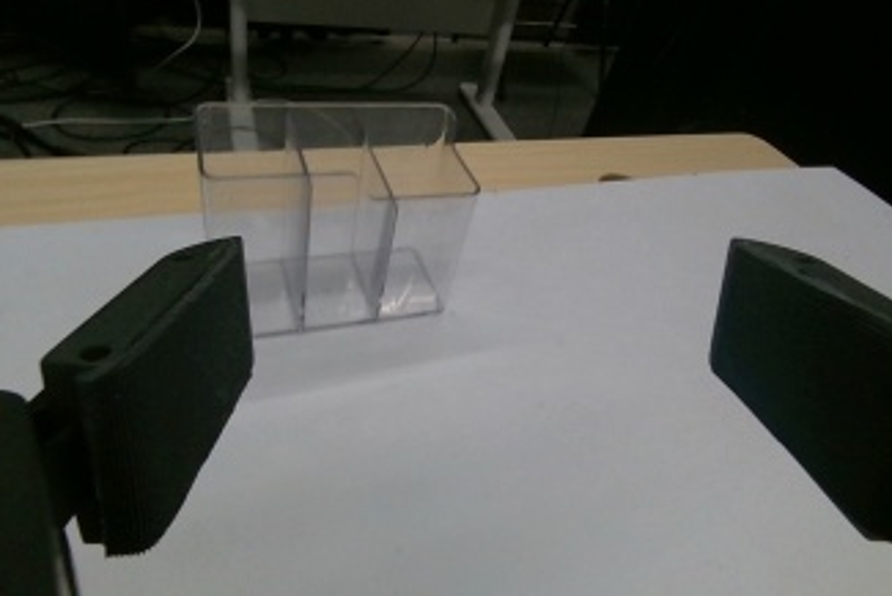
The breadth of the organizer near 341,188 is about 12 centimeters.
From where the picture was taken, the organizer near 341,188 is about 26 centimeters away.
